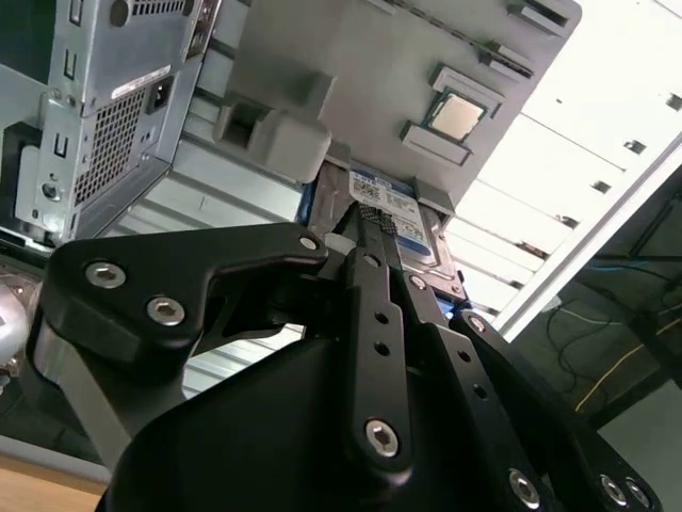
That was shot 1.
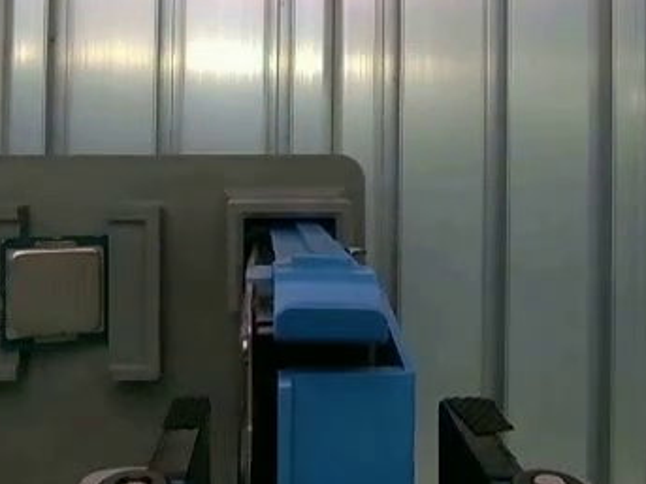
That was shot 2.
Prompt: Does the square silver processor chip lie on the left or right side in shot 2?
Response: Left.

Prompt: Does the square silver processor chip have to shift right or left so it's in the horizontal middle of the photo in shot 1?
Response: Left.

